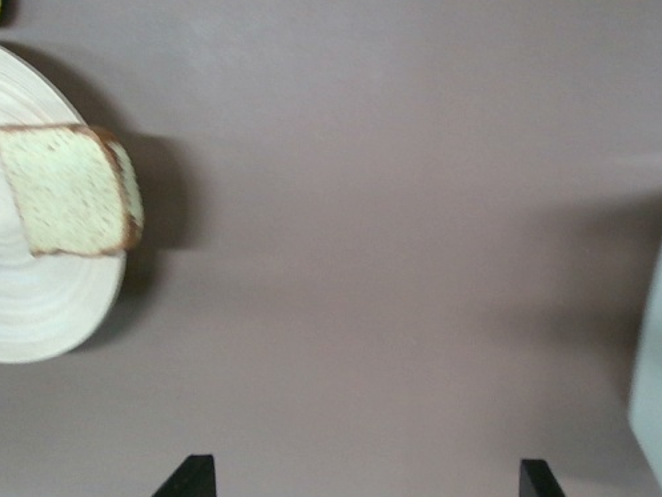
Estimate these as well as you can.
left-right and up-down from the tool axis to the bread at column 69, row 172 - Left 260 mm; up 119 mm.
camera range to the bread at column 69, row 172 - 416 mm.
